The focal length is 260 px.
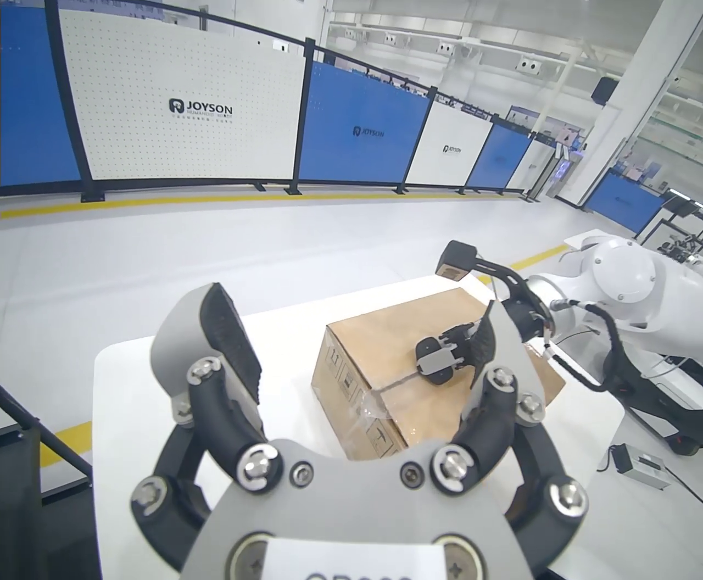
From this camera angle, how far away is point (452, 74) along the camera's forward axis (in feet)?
17.667

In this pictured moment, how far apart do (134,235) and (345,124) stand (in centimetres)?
185.7

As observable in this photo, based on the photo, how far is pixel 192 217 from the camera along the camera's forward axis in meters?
1.765

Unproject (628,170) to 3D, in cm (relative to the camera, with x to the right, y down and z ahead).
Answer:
(499.8, -222.2, 443.6)

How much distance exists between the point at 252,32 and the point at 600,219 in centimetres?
629.7

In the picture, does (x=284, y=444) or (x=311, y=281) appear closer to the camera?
(x=284, y=444)

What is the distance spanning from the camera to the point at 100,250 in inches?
51.96

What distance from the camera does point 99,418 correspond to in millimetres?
333

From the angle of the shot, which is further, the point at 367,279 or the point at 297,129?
the point at 297,129

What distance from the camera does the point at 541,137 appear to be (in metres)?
3.962

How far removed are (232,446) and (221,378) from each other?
1.8 cm

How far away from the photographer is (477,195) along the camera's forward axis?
4041 millimetres

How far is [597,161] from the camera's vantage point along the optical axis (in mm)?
4419

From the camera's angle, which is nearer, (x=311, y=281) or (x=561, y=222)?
(x=311, y=281)

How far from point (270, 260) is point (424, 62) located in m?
6.331

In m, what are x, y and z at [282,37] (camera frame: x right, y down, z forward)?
(-0.519, -1.700, 1.665)

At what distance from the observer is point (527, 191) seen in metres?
4.755

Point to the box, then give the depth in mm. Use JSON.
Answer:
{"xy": [373, 340], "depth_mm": 343}
